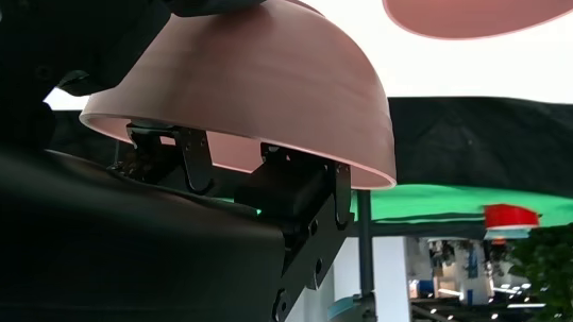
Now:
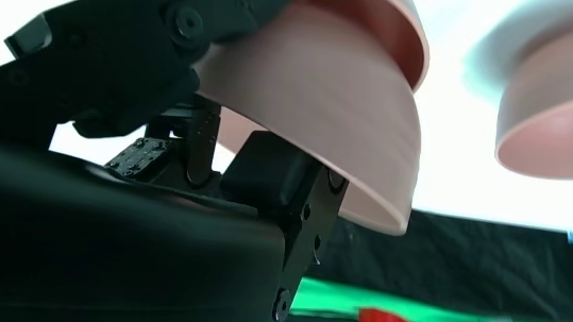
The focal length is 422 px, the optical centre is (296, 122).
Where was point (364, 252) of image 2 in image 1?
[485, 154]
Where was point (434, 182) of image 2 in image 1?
[570, 73]
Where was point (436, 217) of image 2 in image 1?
[553, 111]
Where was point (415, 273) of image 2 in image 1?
[538, 168]
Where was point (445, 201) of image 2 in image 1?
out of view
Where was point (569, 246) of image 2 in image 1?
out of view
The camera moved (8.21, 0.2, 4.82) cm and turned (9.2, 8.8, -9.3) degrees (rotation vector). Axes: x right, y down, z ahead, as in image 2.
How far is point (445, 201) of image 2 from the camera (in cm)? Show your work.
Match in image 1: out of view, so can't triangulate
Depth by eye ~ 52.8 cm
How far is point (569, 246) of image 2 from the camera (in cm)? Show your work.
Match in image 1: out of view, so can't triangulate
Depth by eye ~ 81.3 cm
